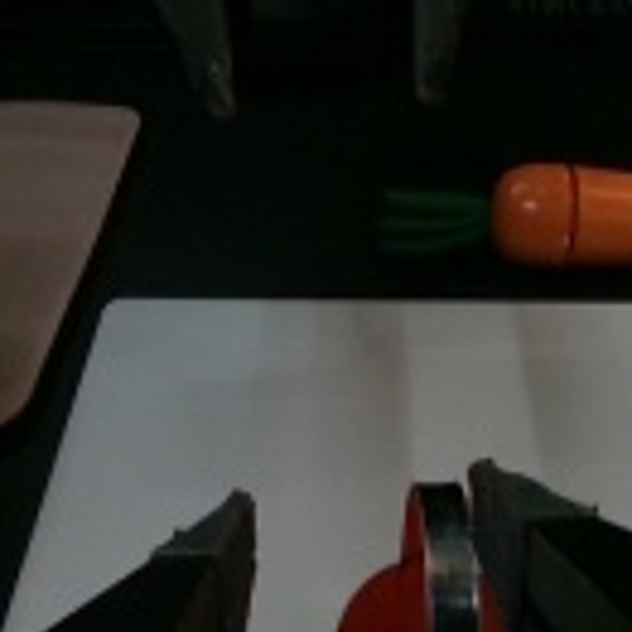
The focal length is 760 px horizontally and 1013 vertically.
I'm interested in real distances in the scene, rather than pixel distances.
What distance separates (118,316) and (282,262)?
0.081m

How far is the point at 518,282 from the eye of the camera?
0.360 metres

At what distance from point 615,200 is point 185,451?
0.211m

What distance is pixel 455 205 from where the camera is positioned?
36.4 centimetres

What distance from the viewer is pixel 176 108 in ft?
1.594

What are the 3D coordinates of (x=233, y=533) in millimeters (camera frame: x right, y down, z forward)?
(-14, 27, 126)

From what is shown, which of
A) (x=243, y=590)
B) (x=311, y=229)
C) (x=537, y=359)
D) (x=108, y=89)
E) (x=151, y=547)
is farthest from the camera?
(x=108, y=89)

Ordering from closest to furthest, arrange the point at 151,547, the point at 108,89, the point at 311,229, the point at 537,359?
the point at 151,547, the point at 537,359, the point at 311,229, the point at 108,89

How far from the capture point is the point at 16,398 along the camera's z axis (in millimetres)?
315

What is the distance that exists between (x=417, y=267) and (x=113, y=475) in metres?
0.162

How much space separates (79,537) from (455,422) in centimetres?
14.9

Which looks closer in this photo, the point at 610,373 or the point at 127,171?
the point at 610,373

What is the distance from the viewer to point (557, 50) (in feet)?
1.678

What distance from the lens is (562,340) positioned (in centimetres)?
33.0

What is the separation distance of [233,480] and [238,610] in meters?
0.161

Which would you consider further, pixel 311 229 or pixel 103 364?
pixel 311 229

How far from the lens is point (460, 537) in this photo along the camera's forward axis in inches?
6.36

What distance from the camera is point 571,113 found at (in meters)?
0.464

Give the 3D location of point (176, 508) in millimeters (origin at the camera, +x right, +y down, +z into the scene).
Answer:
(-52, 54, 282)

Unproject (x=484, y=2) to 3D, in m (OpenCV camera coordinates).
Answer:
(0.124, -0.171, 0.559)

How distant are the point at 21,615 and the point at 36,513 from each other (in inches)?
1.43

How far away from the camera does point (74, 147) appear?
46.0 cm

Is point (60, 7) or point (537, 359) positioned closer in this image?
point (537, 359)
